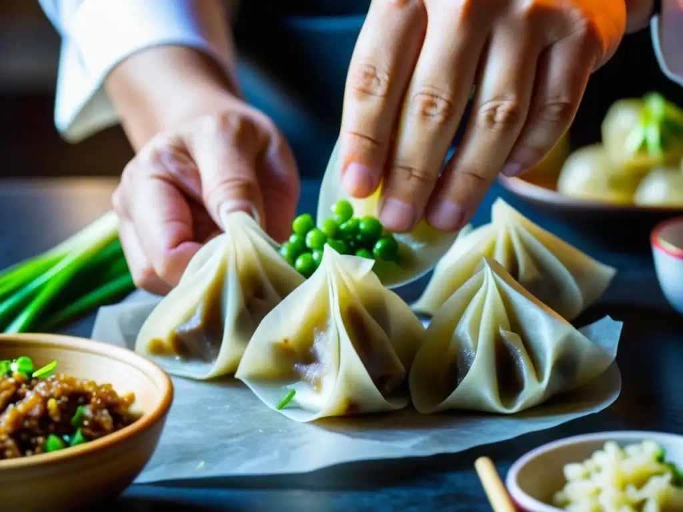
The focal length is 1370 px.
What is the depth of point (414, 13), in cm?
63.6
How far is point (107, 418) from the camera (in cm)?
53.7
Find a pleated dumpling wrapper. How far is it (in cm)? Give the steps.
Position in the image: (504, 350)
Opposite edges: (416, 359), (619, 336)
Size in pixels = sqrt((619 - 416)^2 + (359 - 336)^2) = 204 px
Physical size: about 9.5 cm
Distance from the camera = focal length * physical size / size in pixels = 1370 * 9.5 / 204 = 63.8 cm
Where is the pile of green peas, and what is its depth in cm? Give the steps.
Position in the image: (338, 239)
Opposite edges: (281, 247), (393, 235)
Size in pixels = sqrt((393 - 281)^2 + (247 - 235)^2) = 113 px
Physical size: about 5.7 cm
Distance from the camera = focal length * physical size / size in pixels = 1370 * 5.7 / 113 = 69.1 cm
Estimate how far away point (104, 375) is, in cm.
58.2
